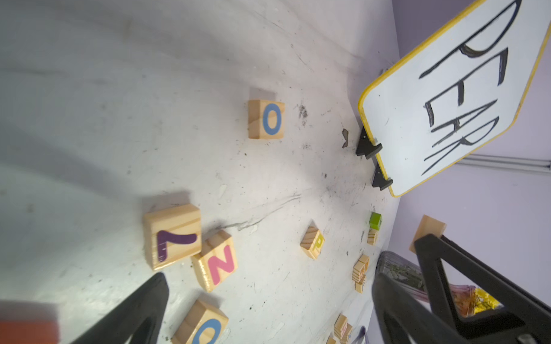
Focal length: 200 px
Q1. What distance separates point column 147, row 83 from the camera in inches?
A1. Its depth is about 4.4 in.

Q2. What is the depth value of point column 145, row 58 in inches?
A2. Depth: 4.3 in.

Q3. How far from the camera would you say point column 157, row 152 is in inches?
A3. The camera is 4.8 in from point column 157, row 152.

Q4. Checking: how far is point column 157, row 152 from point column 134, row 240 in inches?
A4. They're about 2.0 in apart.

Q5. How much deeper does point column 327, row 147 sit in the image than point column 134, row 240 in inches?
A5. Close to 6.3 in.

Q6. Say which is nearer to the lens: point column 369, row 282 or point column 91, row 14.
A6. Looks like point column 91, row 14.

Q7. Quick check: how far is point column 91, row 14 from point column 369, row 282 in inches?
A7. approx 28.0 in

